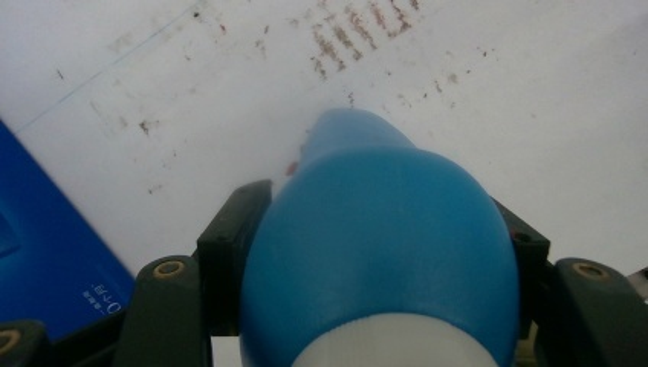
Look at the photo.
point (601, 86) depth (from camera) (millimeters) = 206
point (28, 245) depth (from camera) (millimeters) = 182
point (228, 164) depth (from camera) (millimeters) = 215
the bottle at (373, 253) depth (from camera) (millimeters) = 63
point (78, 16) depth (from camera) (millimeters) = 192
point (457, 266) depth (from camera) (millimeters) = 64
